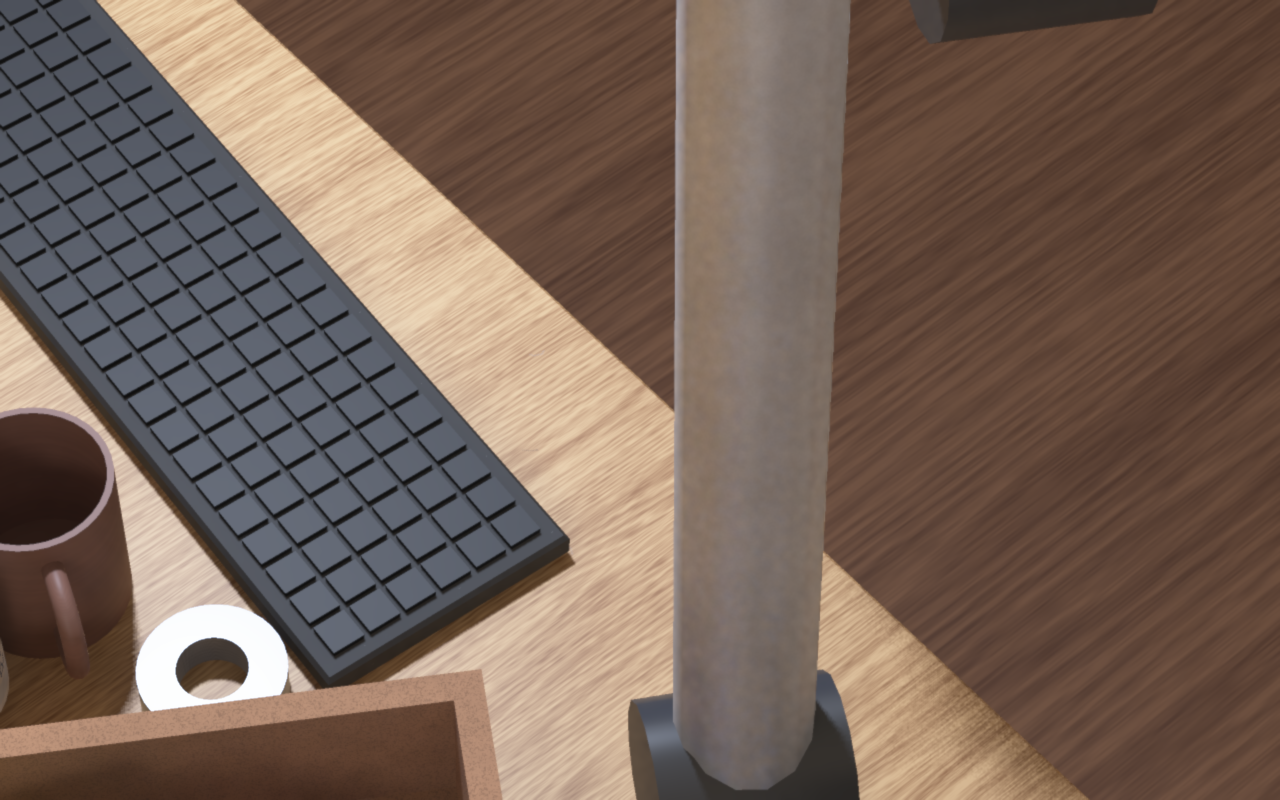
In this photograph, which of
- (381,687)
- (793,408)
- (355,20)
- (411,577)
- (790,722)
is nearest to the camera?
(793,408)

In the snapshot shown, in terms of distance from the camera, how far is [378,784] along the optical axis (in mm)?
1432

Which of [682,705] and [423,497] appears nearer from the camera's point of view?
[682,705]

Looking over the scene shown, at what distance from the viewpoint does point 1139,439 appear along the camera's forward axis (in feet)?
8.222

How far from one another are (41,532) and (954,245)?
122.3 cm

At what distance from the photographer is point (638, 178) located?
2639 millimetres

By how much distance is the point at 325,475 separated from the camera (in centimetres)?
152.1

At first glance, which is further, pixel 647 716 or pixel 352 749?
pixel 352 749

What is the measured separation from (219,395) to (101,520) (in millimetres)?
137

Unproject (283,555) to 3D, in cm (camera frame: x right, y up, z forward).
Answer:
(-15.8, -6.9, 149.8)

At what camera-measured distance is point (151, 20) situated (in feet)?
5.582

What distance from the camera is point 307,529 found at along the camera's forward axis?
1503 millimetres

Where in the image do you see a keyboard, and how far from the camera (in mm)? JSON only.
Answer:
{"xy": [241, 359], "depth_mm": 1561}

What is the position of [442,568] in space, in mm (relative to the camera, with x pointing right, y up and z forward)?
(-87, -75, 1493)

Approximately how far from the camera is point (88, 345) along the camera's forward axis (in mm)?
1559

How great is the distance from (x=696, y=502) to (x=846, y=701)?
0.305 m

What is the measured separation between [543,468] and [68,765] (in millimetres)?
280

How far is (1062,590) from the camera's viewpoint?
2.425 metres
